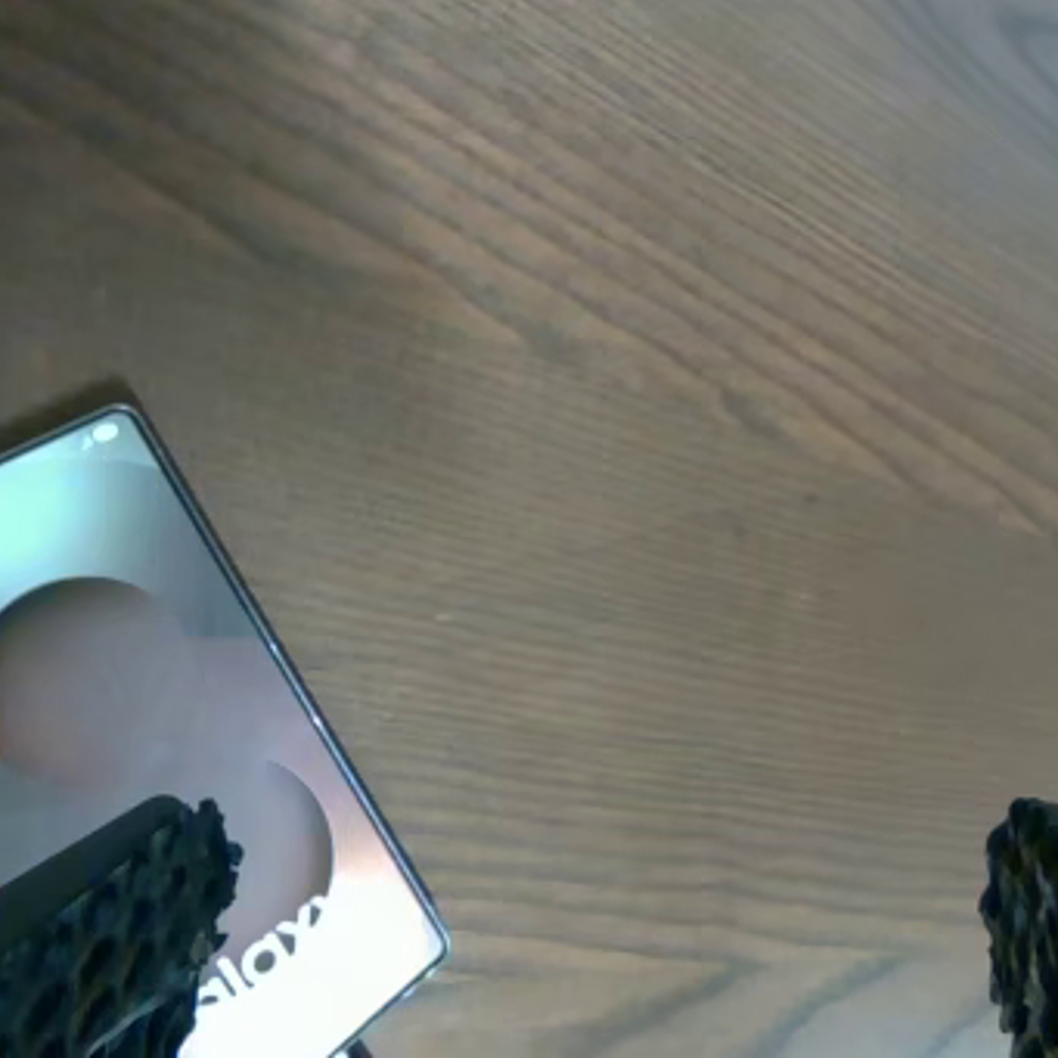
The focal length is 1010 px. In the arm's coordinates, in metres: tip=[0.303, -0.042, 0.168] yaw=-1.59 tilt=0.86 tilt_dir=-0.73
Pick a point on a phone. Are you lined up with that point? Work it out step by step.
Phone: at (26, 625)
Spot straight below the gripper: (152, 734)
Offset right in the picture ≈ -0.028 m
Offset up in the picture ≈ 0.024 m
Picture right, in the arm's axes = (cos(yaw), sin(yaw)) = (cos(-1.59), sin(-1.59)) = (-0.019, -1.000)
Picture up, in the arm's axes = (-sin(yaw), cos(yaw)) = (1.000, -0.019)
Move = offset right × picture right + offset up × picture up = -0.028 × (-0.019, -1.000) + 0.024 × (1.000, -0.019) = (0.025, 0.028) m
Target = tip + move = (0.303, -0.042) + (0.025, 0.028) = (0.328, -0.014) m
Length of the move = √(0.025² + 0.028²) = 0.038 m
Lined up (within 0.02 m)? 0.038 ≥ 0.02, so no
